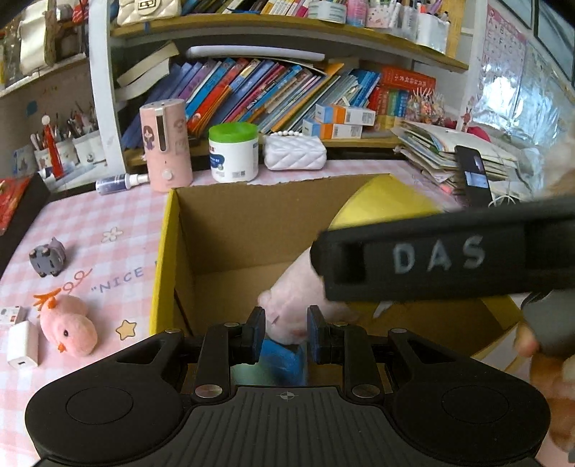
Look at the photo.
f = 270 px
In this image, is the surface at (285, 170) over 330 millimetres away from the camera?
yep

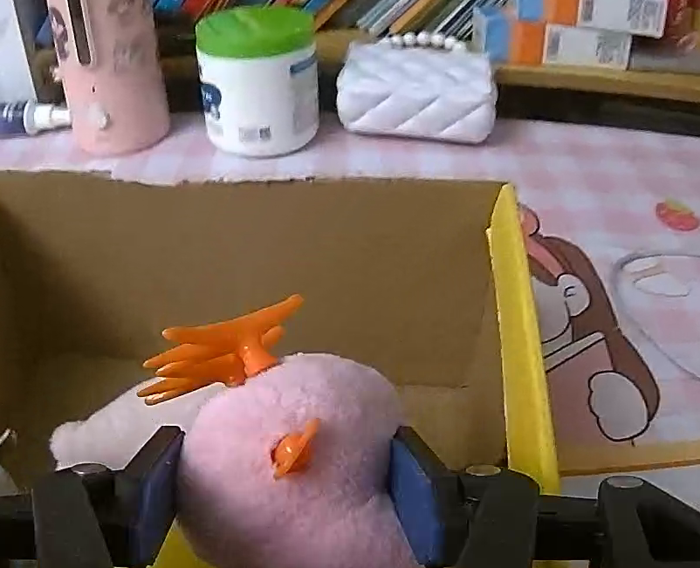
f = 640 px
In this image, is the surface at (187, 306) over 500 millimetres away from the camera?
nope

